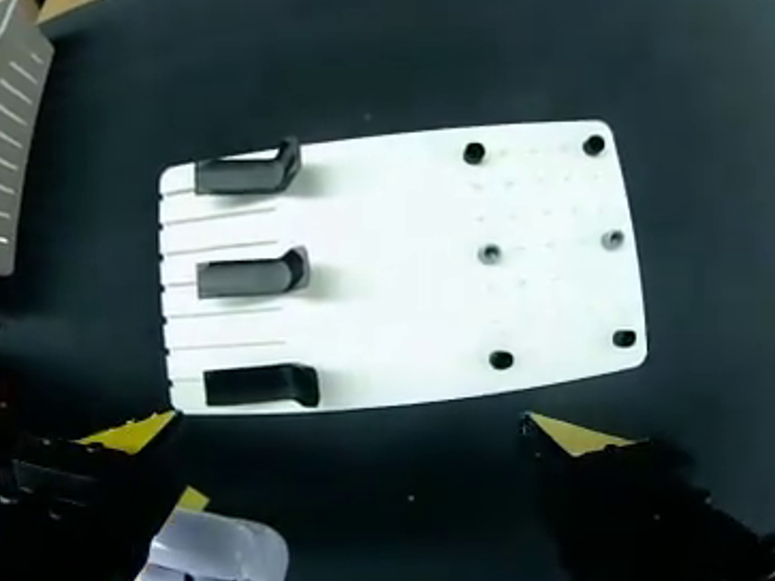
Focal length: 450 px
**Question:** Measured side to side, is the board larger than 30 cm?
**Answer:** No

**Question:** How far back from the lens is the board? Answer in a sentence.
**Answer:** The camera is 25.9 cm from the board.

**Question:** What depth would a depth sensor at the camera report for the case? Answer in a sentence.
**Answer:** The depth is 9.6 cm.

